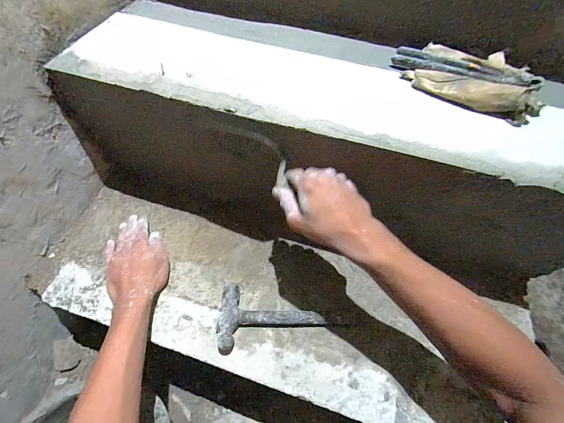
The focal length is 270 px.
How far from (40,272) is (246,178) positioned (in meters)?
0.404

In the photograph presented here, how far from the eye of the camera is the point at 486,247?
439 mm

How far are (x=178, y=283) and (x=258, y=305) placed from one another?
14.7cm

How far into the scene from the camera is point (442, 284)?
303 mm

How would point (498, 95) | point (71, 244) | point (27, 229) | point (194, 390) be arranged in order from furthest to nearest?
point (194, 390), point (71, 244), point (27, 229), point (498, 95)

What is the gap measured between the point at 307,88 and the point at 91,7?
0.389 metres

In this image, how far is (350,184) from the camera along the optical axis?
35.7cm

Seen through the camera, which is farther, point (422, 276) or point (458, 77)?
point (458, 77)

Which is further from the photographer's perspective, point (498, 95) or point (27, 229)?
point (27, 229)

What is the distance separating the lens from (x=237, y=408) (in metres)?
0.572

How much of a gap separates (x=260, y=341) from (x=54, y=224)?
0.424 metres

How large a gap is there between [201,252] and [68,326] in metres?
0.334

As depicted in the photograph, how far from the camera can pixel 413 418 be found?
15.44 inches

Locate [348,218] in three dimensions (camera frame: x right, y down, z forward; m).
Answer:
(0.079, 0.009, 0.320)

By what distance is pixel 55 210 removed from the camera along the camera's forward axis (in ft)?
1.595

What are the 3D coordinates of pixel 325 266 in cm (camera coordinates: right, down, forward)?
(8.2, 10.3, 50.9)

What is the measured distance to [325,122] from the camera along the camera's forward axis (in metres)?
0.374

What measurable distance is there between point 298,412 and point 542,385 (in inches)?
17.75

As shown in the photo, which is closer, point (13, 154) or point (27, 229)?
point (13, 154)

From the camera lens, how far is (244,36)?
0.510 m

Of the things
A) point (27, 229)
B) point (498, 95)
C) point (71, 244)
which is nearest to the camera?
point (498, 95)

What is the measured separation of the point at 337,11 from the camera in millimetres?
582

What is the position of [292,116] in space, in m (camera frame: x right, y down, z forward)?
(0.015, -0.131, 0.371)
